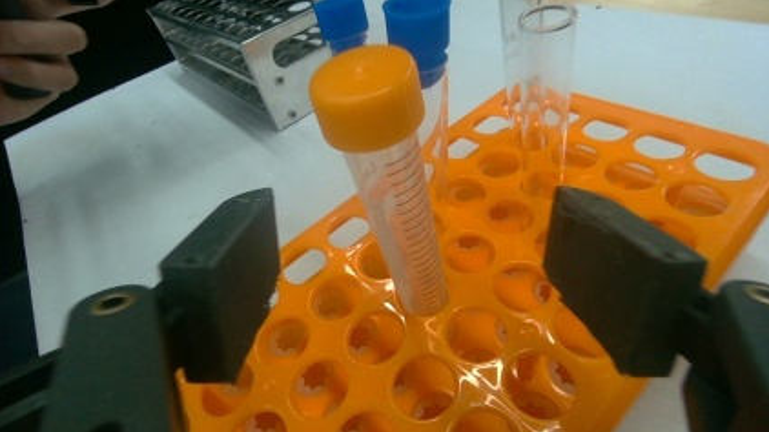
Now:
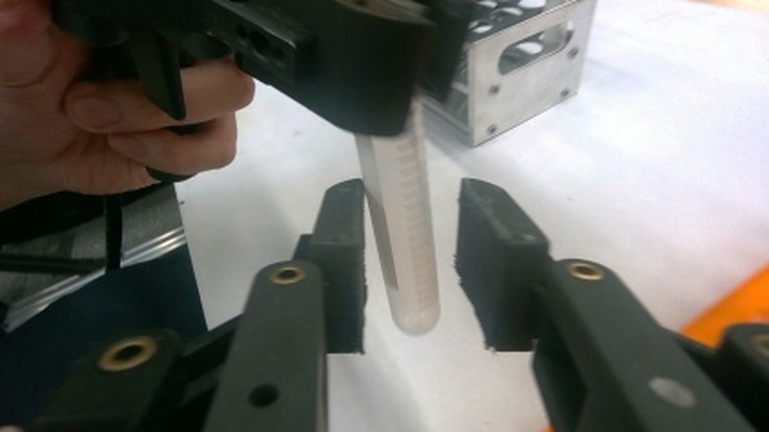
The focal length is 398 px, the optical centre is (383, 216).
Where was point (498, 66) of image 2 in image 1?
[274, 61]
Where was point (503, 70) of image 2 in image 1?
[282, 63]
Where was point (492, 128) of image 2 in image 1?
[292, 113]
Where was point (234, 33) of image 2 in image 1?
moved
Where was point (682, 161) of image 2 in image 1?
hidden
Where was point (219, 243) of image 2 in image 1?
[56, 248]
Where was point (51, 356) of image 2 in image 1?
out of view
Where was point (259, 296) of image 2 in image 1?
on the gripper
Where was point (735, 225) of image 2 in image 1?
hidden
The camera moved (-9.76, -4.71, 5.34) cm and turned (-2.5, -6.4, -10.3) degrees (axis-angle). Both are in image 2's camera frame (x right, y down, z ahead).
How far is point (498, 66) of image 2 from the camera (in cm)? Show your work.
Match in image 1: (274, 61)
Lens distortion: small
Without the rotation = (274, 61) rotated by (2.5, 6.4, 10.3) degrees = (349, 31)
Shift in x = 349 - 498 = -149 px
Pixels from centre = 349 - 383 = -34 px
Depth = (focal length × move right - pixels from centre × move ahead) / shift = (398 × (-9.76) - (-34) × 5.34) / (-149) = (-3884.48 - (-181.56)) / (-149) = -3702.92 / (-149) = 24.9 cm
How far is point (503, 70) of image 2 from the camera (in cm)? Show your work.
Match in image 1: (282, 63)
Lens distortion: small
Without the rotation = (282, 63) rotated by (2.5, 6.4, 10.3) degrees = (357, 34)
Shift in x = 357 - 503 = -146 px
Pixels from centre = 357 - 383 = -26 px
Depth = (focal length × move right - pixels from centre × move ahead) / shift = (398 × (-9.76) - (-26) × 5.34) / (-146) = (-3884.48 - (-138.84)) / (-146) = -3745.64 / (-146) = 25.7 cm
